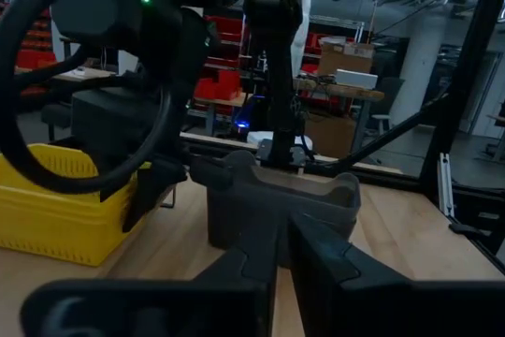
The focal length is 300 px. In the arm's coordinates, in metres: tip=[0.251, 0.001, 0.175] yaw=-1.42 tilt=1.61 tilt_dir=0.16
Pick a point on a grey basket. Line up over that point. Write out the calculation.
Grey basket: pixel (260, 199)
Spot straight below the gripper: below the picture
Error right in the picture ≈ 0.004 m
Error up in the picture ≈ 0.231 m
Picture right, in the arm's axes = (cos(yaw), sin(yaw)) = (cos(-1.42), sin(-1.42)) = (0.150, -0.989)
Picture up, in the arm's axes = (-sin(yaw), cos(yaw)) = (0.989, 0.150)
Move = error right × picture right + error up × picture up = 0.004 × (0.150, -0.989) + 0.231 × (0.989, 0.150) = (0.229, 0.031) m
New position = tip + move = (0.251, 0.001) + (0.229, 0.031) = (0.480, 0.032) m
Length of the move = √(0.229² + 0.031²) = 0.231 m
Already lined up (within 0.02 m)? 0.231 ≥ 0.02, so no
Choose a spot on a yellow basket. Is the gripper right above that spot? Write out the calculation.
Yellow basket: pixel (23, 218)
Spot straight below the gripper: below the picture
Error right in the picture ≈ -0.215 m
Error up in the picture ≈ 0.154 m
Picture right, in the arm's axes = (cos(yaw), sin(yaw)) = (cos(-1.42), sin(-1.42)) = (0.150, -0.989)
Picture up, in the arm's axes = (-sin(yaw), cos(yaw)) = (0.989, 0.150)
Move = error right × picture right + error up × picture up = -0.215 × (0.150, -0.989) + 0.154 × (0.989, 0.150) = (0.120, 0.236) m
New position = tip + move = (0.251, 0.001) + (0.120, 0.236) = (0.371, 0.237) m
Length of the move = √(0.120² + 0.236²) = 0.265 m
Lined up (within 0.02 m)? 0.265 ≥ 0.02, so no
